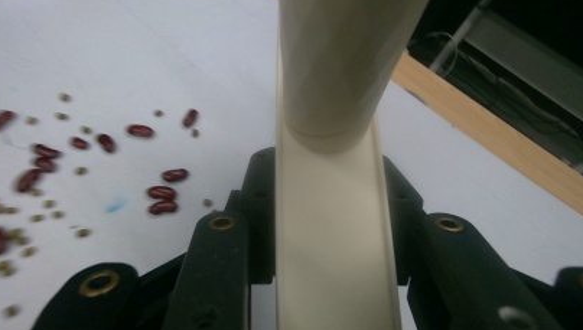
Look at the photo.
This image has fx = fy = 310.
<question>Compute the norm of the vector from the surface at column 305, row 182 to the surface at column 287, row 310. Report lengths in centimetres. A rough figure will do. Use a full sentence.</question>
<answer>The surface at column 305, row 182 and the surface at column 287, row 310 sit about 3cm from each other.</answer>
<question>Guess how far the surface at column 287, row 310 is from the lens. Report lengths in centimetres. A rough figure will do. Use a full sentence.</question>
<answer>Seen from the camera, the surface at column 287, row 310 lies at a depth of 7cm.</answer>
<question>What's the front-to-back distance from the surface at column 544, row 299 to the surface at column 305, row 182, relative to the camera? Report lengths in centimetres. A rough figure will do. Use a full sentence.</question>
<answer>With the surface at column 544, row 299 set to zero depth, the surface at column 305, row 182 sits at 2cm.</answer>
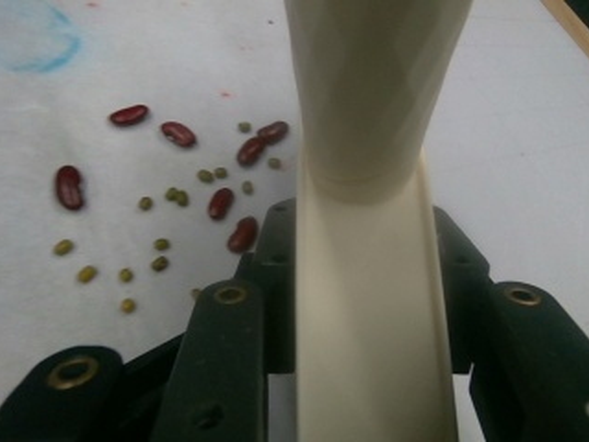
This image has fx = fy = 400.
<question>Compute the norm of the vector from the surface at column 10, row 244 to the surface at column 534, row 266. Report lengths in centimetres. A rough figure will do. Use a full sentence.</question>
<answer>The surface at column 10, row 244 and the surface at column 534, row 266 sit about 21cm from each other.</answer>
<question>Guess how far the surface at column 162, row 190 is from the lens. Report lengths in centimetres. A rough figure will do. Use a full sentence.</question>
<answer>Seen from the camera, the surface at column 162, row 190 lies at a depth of 15cm.</answer>
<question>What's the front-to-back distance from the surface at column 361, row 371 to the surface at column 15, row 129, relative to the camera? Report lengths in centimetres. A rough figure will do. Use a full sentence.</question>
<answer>With the surface at column 361, row 371 set to zero depth, the surface at column 15, row 129 sits at 8cm.</answer>
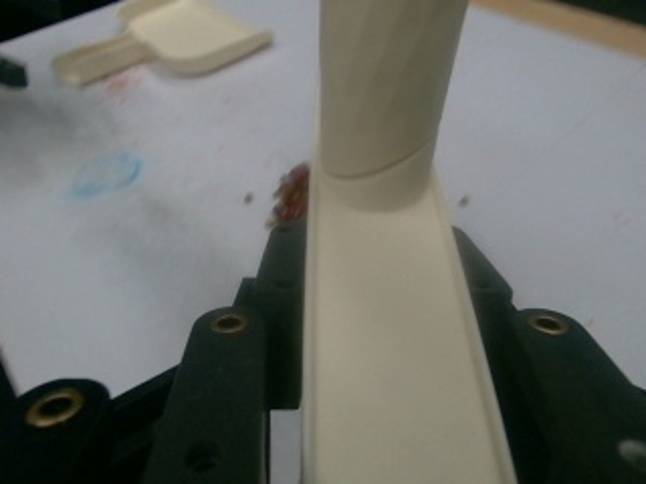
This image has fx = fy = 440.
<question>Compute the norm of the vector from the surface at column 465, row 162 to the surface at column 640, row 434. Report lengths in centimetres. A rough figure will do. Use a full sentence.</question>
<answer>The surface at column 465, row 162 and the surface at column 640, row 434 sit about 27cm from each other.</answer>
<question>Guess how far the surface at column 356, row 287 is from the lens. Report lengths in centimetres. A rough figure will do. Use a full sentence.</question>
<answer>Seen from the camera, the surface at column 356, row 287 lies at a depth of 8cm.</answer>
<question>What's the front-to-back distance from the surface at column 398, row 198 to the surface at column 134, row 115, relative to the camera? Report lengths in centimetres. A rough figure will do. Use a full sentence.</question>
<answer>With the surface at column 398, row 198 set to zero depth, the surface at column 134, row 115 sits at 28cm.</answer>
